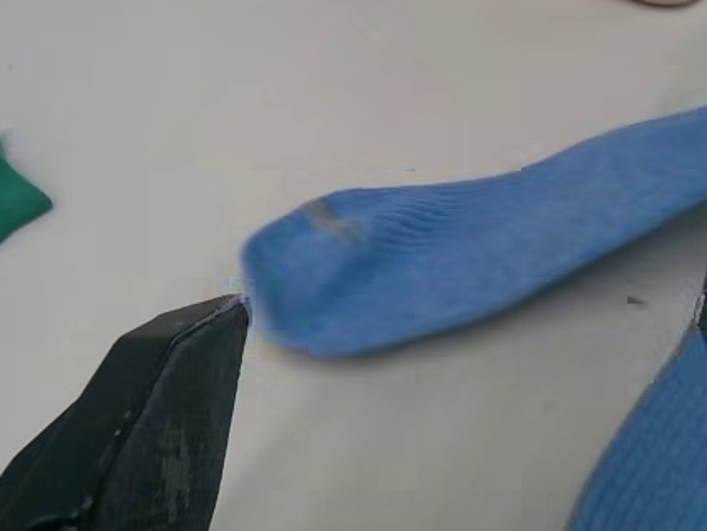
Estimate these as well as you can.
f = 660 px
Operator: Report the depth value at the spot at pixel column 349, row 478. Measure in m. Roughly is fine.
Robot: ~0.16 m.
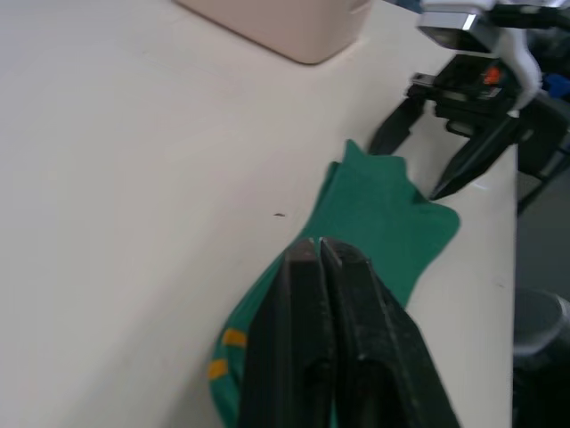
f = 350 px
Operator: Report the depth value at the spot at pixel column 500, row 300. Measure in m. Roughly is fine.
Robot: ~0.23 m.
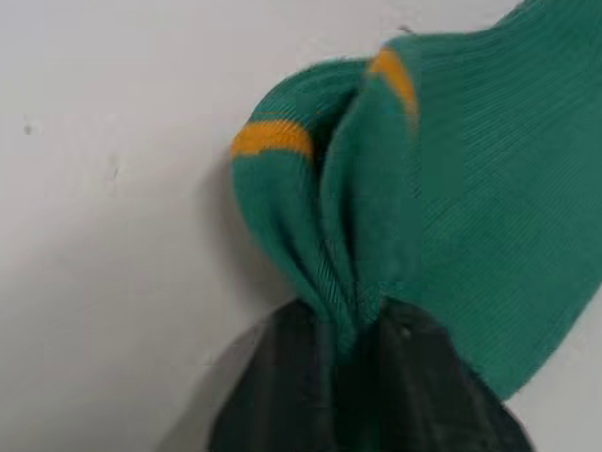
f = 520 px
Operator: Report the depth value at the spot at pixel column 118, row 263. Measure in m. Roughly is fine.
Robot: ~0.09 m.
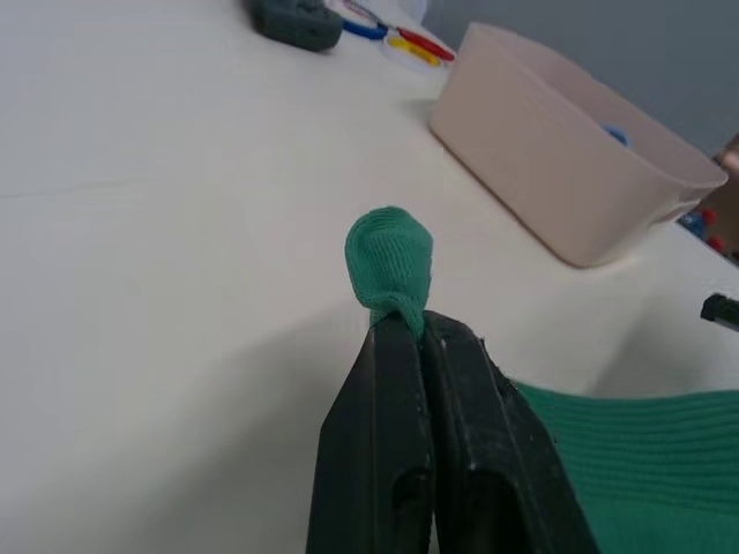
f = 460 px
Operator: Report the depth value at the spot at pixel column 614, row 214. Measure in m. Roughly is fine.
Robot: ~0.32 m.
